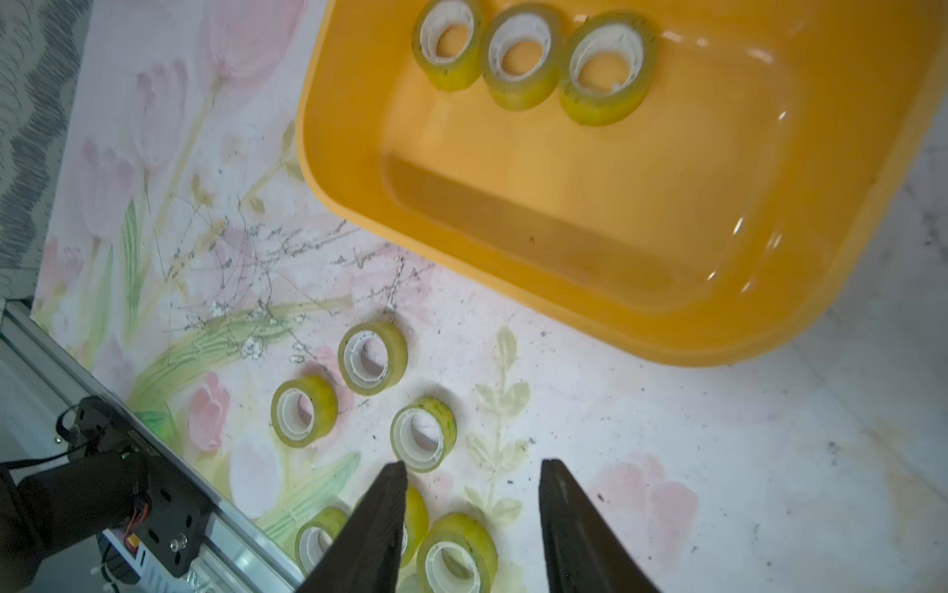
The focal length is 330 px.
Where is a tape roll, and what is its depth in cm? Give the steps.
Position in the image: (613, 31)
Opposite edges: (559, 68), (654, 68)
Size in the image = 654 − 559 = 95 px
Actual size ≈ 4.7 cm
Distance = focal length × actual size ÷ size in the image = 330 × 4.7 ÷ 95 = 16.3 cm
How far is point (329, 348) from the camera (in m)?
0.255
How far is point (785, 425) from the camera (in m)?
0.163
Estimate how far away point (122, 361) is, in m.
0.339
